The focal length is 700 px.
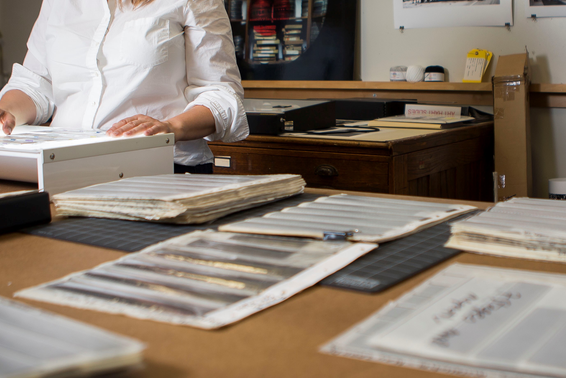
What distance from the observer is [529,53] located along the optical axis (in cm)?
269

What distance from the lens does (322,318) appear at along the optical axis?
0.64m

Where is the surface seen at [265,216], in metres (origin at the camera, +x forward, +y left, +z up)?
(1.00, 0.02, -0.04)

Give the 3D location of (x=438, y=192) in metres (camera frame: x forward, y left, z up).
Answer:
(2.47, -0.56, -0.01)

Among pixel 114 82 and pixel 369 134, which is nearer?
pixel 114 82

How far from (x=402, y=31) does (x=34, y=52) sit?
5.32 feet

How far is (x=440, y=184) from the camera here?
2.47 m

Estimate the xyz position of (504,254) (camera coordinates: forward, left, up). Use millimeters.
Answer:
(789, -257, -77)

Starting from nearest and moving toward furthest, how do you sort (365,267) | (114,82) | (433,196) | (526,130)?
(365,267)
(114,82)
(433,196)
(526,130)

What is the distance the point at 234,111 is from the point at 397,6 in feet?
5.08

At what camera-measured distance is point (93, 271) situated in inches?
31.3

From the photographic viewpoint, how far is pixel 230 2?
11.5 ft

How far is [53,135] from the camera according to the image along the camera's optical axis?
1.40 meters

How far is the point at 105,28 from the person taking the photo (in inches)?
70.9

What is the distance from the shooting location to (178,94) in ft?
6.07

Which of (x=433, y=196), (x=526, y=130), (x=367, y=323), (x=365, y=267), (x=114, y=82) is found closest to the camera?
(x=367, y=323)

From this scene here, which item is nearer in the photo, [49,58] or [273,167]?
[49,58]

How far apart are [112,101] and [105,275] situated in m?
1.09

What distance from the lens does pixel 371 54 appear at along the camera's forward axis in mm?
3126

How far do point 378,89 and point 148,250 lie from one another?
2.34m

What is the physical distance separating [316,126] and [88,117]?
971 millimetres

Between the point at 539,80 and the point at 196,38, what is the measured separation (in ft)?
5.02

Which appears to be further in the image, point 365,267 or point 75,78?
point 75,78
